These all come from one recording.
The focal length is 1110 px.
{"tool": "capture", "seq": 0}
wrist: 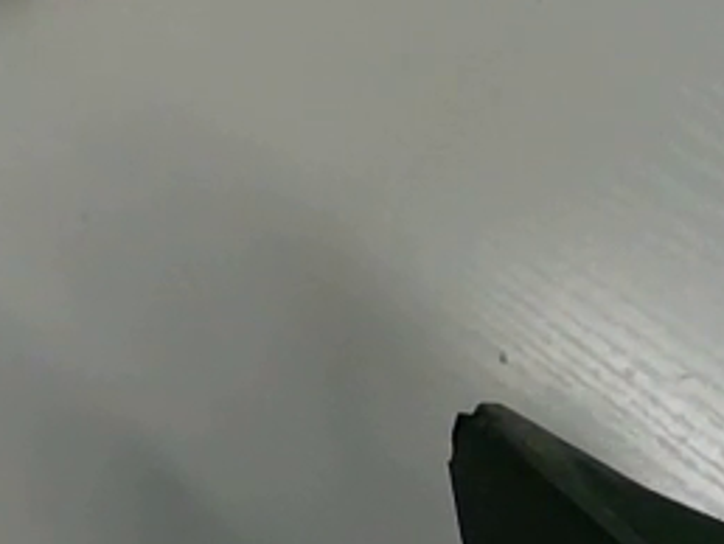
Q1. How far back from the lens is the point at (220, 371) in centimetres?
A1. 28.8 cm.

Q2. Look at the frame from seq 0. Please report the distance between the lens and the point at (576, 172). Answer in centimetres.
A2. 28.2 cm.

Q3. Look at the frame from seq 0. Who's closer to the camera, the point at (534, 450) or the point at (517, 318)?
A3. The point at (534, 450).

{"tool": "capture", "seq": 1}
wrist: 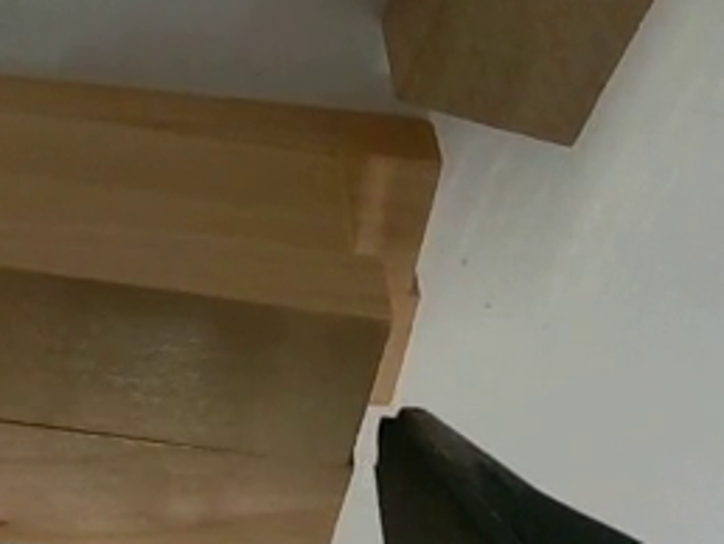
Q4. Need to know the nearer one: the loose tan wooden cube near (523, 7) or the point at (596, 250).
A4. The loose tan wooden cube near (523, 7).

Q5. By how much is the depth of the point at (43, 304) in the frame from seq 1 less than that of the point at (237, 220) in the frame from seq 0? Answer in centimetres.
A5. 16.5 cm.

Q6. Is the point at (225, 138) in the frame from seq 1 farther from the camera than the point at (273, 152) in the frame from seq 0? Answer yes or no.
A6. No.

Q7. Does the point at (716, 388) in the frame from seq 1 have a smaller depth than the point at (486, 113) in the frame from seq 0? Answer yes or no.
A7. Yes.

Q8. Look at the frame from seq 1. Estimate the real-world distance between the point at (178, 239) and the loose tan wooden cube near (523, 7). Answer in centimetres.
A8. 5.1 cm.

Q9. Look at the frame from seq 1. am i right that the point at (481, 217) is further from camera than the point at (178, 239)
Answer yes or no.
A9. Yes.

